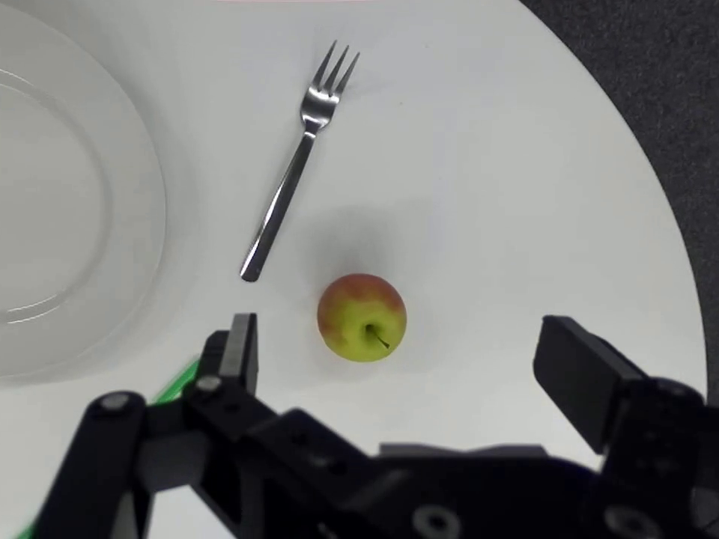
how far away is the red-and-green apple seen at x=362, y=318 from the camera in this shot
about 14.5 inches
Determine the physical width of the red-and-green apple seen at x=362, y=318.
about 2.6 inches
